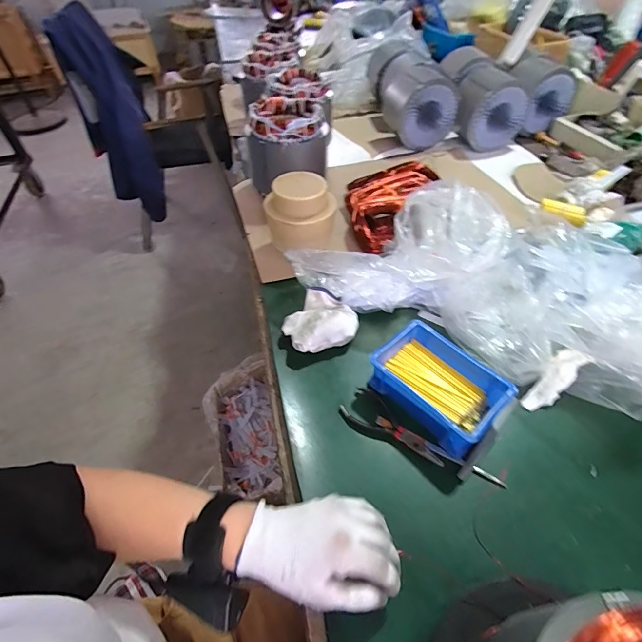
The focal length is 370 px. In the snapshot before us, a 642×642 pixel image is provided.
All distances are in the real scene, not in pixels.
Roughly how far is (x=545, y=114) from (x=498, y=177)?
280mm

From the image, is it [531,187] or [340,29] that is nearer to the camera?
[531,187]

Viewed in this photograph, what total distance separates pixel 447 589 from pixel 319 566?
0.131m

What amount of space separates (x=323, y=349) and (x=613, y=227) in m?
0.534

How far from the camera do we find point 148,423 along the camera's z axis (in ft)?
4.430

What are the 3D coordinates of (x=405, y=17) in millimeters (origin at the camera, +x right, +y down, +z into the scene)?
(355, -1269, 1552)

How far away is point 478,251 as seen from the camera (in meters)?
0.490

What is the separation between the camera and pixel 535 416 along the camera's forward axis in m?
0.453

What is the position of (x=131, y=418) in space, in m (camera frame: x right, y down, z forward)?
(-0.698, 0.358, 1.363)

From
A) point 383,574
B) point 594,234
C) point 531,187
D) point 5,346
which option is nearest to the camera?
point 383,574

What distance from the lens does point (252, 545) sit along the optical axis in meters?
0.309

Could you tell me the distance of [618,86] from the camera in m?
1.029

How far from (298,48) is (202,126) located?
0.767 meters

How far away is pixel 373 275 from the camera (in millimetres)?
538

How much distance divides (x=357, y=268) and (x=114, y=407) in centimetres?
126.3

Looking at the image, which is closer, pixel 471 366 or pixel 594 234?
pixel 471 366

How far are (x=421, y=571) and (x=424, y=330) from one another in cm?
26.4

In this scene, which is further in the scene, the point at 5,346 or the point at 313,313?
the point at 5,346

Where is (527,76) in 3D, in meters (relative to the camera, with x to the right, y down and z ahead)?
(0.562, -0.668, 1.013)

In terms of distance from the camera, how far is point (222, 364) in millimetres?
1486

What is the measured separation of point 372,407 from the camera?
46.0 centimetres

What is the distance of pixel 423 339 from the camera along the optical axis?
1.584 ft

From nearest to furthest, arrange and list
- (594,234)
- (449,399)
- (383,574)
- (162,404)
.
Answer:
(383,574)
(449,399)
(594,234)
(162,404)
